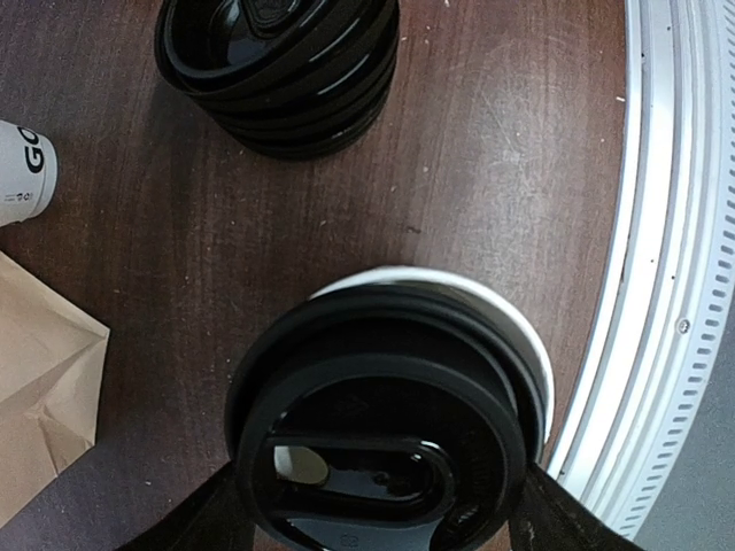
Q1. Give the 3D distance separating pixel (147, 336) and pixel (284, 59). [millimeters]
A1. Looks like 197 millimeters.

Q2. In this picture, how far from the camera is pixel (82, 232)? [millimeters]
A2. The depth is 202 millimeters.

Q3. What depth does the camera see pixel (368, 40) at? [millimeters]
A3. Estimated at 100 millimeters.

